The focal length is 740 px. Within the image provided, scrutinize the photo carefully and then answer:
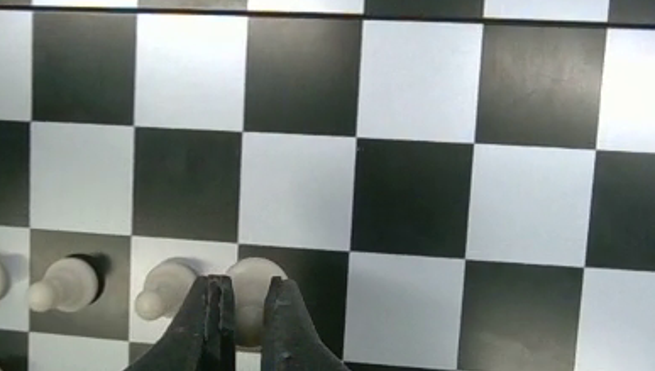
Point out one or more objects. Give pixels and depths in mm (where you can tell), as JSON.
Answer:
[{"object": "chessboard", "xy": [405, 97], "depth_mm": 199}, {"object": "cream pawn", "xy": [254, 275]}]

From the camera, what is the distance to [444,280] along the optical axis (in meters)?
0.203

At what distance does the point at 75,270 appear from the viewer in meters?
0.205

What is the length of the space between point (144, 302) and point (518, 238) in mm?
103

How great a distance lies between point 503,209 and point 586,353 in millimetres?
45

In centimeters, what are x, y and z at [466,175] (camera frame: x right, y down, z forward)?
(3.7, -0.3, 20.0)

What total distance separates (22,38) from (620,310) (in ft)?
0.597

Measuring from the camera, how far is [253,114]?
0.665 ft

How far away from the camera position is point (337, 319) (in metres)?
0.206

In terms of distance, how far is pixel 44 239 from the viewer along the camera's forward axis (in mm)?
210

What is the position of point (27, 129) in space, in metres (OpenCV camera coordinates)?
(-0.087, -0.016, 0.208)

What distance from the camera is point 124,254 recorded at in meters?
0.209

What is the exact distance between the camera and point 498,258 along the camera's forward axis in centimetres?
20.1

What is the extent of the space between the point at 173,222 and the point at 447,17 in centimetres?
9.4

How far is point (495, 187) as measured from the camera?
0.655 ft
